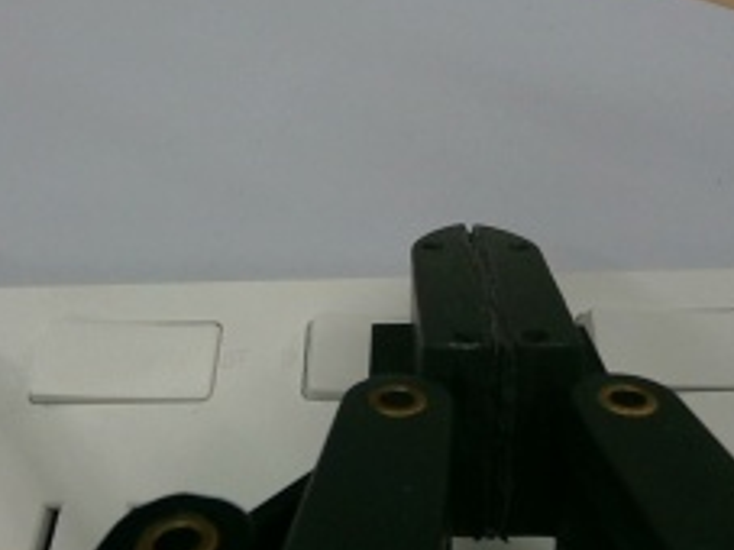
- Please report how much more distance separates the camera from pixel (x=357, y=308) than from pixel (x=583, y=512).
A. 44 mm B. 22 mm
- A
- Please report how much more distance separates the camera from pixel (x=130, y=156) than from pixel (x=693, y=325).
A. 42 mm B. 64 mm
- B
- Please report how much more distance separates the camera from pixel (x=363, y=218) than from pixel (x=202, y=328).
A. 40 mm B. 21 mm C. 56 mm D. 29 mm
- A
- Please determine how far apart pixel (x=583, y=512) and pixel (x=357, y=308) are.
A. 238 mm B. 26 mm C. 113 mm D. 54 mm
- D
- Work out how far pixel (x=337, y=169) is from the camera's viewpoint.
A. 302 mm B. 167 mm C. 92 mm
- B
- What is the distance between pixel (x=363, y=218) and pixel (x=202, y=328), measured point to point?
A. 156 mm B. 53 mm C. 91 mm
- B
